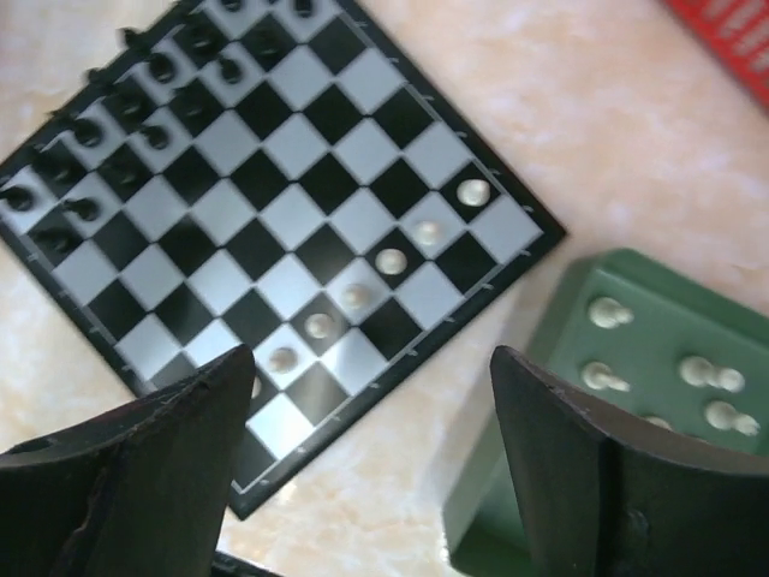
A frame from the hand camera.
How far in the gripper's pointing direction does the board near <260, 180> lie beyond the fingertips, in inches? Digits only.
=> 6.6
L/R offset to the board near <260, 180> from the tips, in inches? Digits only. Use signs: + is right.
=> -3.0
